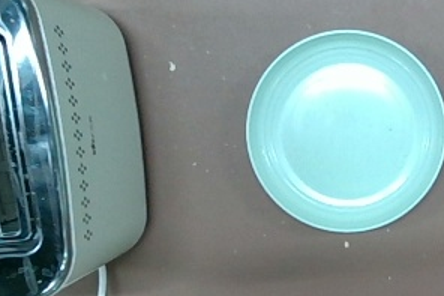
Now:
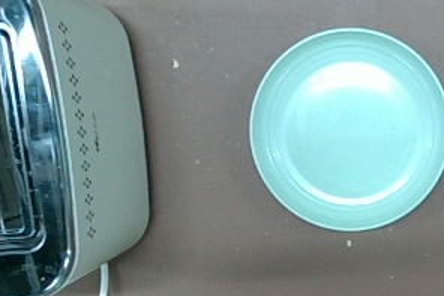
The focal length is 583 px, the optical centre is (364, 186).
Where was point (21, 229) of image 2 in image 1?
[18, 232]
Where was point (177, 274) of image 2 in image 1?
[175, 276]
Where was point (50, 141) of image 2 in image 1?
[46, 145]
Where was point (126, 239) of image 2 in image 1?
[124, 242]
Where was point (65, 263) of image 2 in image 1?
[62, 266]
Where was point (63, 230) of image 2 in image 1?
[60, 233]
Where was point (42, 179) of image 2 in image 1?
[39, 182]
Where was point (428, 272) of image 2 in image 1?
[425, 273]
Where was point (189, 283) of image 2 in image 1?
[187, 284]
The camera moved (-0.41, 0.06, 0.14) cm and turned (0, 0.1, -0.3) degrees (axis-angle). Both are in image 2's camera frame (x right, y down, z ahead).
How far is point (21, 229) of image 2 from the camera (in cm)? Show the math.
Match in image 1: (18, 232)
Lens distortion: small
With the camera's turn undone = (18, 232) rotated by (0, -0.1, 0.3) degrees = (16, 230)
Disparity in x = 16 - 21 = -5 px, too small to triangulate
Depth by eye: about 42.2 cm
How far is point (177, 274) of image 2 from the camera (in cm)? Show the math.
Match in image 1: (175, 276)
Lens distortion: small
With the camera's turn undone = (175, 276) rotated by (0, -0.1, 0.3) degrees = (173, 275)
Disparity in x = 173 - 177 = -4 px, too small to triangulate
Depth by eye: about 61.2 cm
